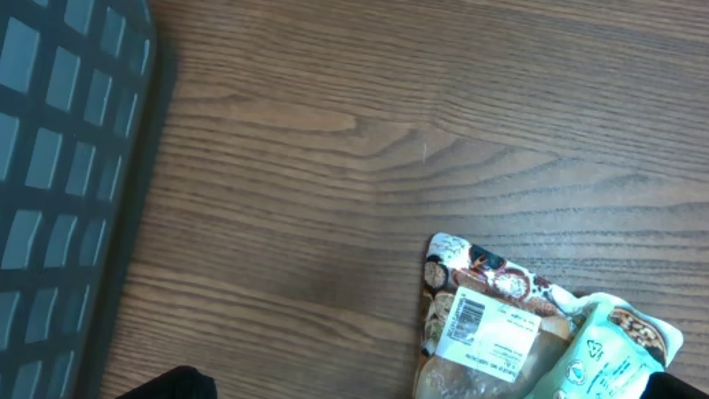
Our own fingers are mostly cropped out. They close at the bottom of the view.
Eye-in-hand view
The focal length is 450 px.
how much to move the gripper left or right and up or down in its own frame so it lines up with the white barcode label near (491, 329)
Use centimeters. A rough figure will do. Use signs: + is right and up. 4, -8
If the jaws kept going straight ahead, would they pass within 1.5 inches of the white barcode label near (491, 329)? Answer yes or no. No.
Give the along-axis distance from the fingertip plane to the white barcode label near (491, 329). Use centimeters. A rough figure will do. 12
